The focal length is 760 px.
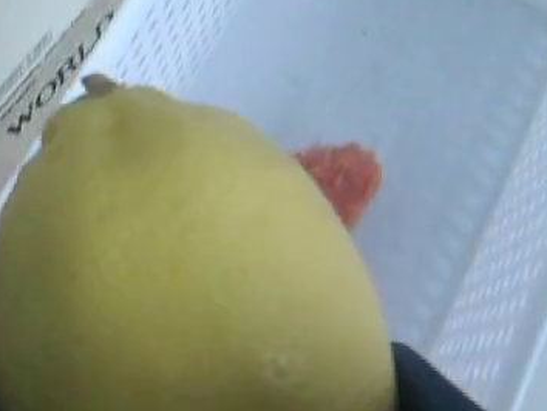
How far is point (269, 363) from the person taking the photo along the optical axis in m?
0.087

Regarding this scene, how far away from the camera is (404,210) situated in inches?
11.93

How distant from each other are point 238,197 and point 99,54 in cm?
14.8

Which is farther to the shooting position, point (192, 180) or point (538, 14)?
point (538, 14)

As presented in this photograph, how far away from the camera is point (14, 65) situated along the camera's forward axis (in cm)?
21.6

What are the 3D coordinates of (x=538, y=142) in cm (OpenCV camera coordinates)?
(9.5, -2.3, 29.1)

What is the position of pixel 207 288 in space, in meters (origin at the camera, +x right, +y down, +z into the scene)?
(-0.007, 0.009, 0.086)

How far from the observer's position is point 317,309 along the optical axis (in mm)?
91

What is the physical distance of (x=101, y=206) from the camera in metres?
0.090

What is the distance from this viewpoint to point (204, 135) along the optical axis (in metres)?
0.098

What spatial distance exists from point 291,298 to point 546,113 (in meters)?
0.240

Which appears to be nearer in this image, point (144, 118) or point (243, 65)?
point (144, 118)

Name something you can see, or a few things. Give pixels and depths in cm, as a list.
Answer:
- oval yellow lemon (190, 339): 8.5 cm

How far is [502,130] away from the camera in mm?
314

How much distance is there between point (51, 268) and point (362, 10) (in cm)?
26.3

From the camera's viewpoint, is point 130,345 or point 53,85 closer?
point 130,345

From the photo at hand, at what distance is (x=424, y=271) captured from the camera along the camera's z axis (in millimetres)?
297
